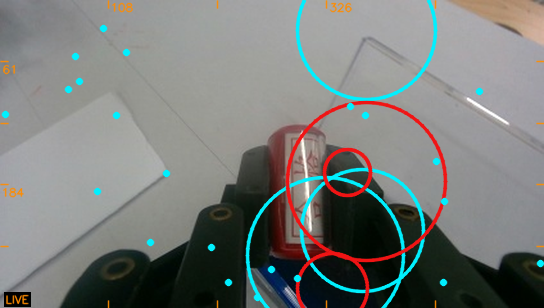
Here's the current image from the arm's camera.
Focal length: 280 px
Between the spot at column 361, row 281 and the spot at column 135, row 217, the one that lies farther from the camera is the spot at column 135, row 217.
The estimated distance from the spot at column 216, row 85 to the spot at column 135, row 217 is 13.0 centimeters.
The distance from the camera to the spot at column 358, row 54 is 26.6 centimeters.
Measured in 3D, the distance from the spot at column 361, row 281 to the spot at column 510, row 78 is 23.0 centimeters.
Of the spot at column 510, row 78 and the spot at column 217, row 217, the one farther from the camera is the spot at column 510, row 78.
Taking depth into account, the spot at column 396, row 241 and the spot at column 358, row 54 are 24.0 centimeters apart.
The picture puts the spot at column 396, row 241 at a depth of 6.2 centimeters.
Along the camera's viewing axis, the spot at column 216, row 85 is 25.3 centimeters out.
